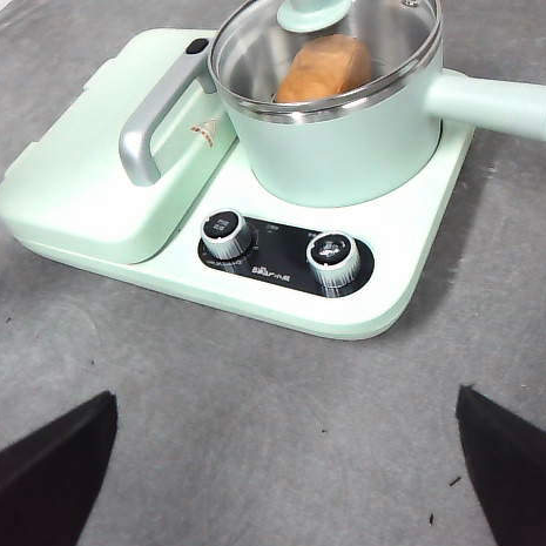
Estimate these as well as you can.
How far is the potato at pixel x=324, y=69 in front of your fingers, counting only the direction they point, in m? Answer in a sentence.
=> The approach depth from the fingertips to the potato at pixel x=324, y=69 is about 0.266 meters.
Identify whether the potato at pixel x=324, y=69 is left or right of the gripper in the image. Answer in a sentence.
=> Horizontally, the potato at pixel x=324, y=69 is offset from the gripper to the right.
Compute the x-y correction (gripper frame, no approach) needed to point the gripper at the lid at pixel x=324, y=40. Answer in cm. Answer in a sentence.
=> In gripper coordinates, pointing the fingers straight at the lid at pixel x=324, y=40 calls for a shift of 2.5 centimeters to the right and 9.3 centimeters up.
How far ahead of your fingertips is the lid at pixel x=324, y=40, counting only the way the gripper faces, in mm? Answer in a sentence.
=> Moving straight along its axis, the tool tip reaches the level of the lid at pixel x=324, y=40 after 290 millimeters.
